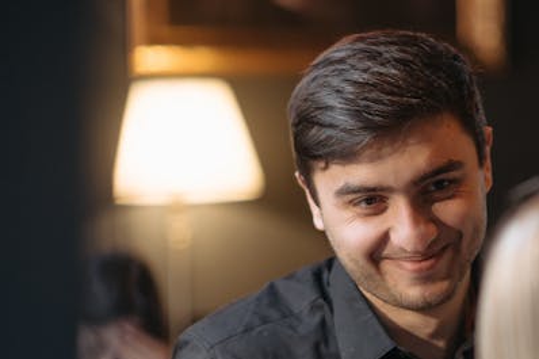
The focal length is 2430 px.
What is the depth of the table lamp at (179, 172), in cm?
345.9
